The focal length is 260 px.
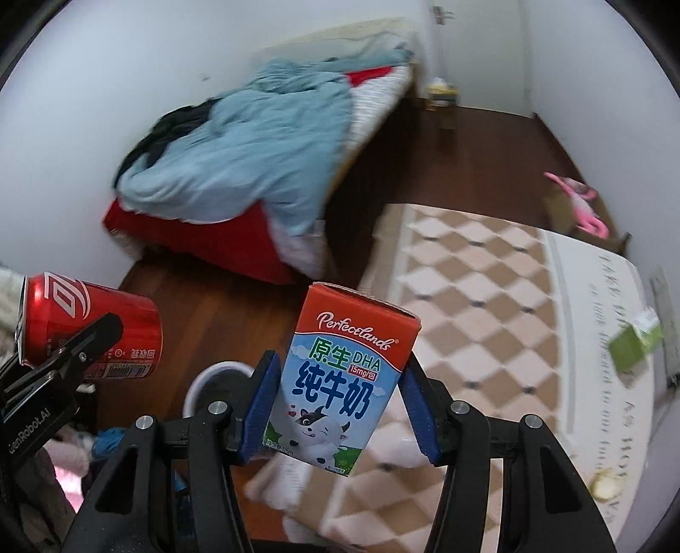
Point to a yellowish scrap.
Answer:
[606,489]

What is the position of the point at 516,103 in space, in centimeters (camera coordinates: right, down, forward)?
(161.5, -167.8, 150.7)

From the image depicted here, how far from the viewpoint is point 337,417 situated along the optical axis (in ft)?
0.325

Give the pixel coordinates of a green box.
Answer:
(636,347)

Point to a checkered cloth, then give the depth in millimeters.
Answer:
(489, 306), 337 millimeters

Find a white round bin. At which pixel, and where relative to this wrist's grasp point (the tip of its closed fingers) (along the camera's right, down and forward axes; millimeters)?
(219, 385), offset (-319, 222, 494)

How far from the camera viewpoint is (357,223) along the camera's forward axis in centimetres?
115.4

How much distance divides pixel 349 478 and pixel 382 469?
41 millimetres

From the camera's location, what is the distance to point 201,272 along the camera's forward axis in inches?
49.22

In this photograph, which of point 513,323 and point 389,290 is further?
point 389,290

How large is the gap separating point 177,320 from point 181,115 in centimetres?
139.7

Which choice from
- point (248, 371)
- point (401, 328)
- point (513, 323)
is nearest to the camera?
point (401, 328)

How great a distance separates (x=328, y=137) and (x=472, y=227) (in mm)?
435

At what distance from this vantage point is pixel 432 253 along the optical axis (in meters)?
0.415

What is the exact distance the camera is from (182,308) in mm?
1143

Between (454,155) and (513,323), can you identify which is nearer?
(513,323)

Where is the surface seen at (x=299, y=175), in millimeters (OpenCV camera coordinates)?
(-85, -254, 546)

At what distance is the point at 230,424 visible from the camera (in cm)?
6.7

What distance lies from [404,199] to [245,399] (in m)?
1.245

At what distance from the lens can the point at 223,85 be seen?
66.50 inches

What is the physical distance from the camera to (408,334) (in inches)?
3.87
